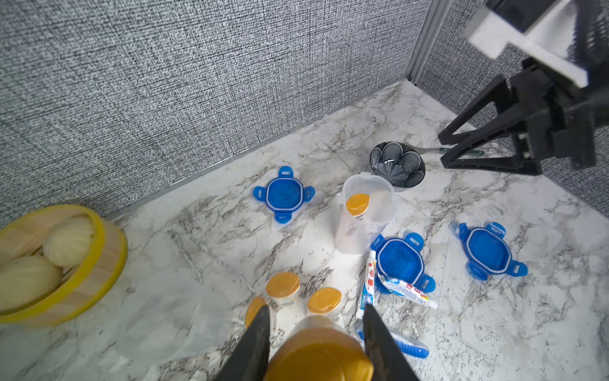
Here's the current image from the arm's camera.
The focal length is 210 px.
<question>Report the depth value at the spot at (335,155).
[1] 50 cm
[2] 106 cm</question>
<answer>[1]</answer>
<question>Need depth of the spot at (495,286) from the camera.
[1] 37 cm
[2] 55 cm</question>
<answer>[1]</answer>
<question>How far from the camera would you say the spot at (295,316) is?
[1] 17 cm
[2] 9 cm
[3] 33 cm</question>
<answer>[3]</answer>
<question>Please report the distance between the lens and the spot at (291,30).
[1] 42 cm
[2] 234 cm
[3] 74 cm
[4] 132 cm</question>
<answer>[1]</answer>
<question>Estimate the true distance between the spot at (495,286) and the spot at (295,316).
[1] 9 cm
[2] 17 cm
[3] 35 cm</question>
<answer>[3]</answer>
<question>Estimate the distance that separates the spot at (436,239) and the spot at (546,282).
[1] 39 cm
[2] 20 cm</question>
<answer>[2]</answer>
